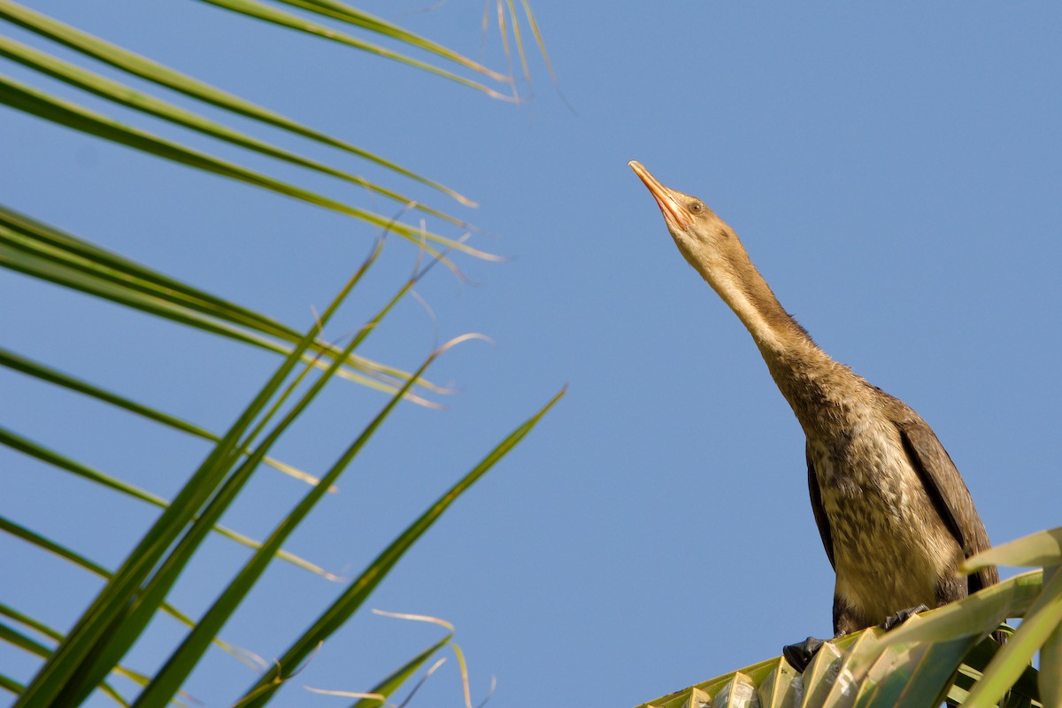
Operator: What is the distance between the camera and the bird? Answer in a sentence.
Robot: It's 4.6 ft away.
